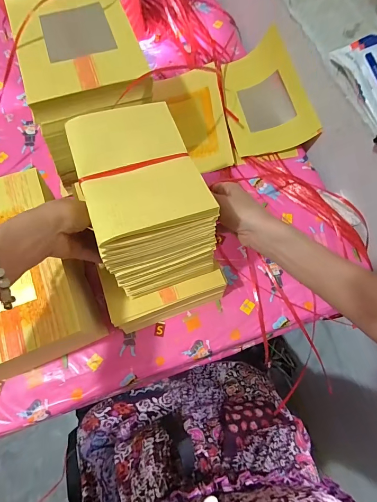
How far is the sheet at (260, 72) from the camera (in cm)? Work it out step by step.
Endpoints: (265, 33), (314, 140)
Actual size ≈ 22.8 cm
Apparent size = √((314 - 265)² + (140 - 33)²) = 118 px
Focal length ≈ 300 px
Distance from the camera = focal length · actual size / apparent size = 300 · 22.8 / 118 = 58.0 cm
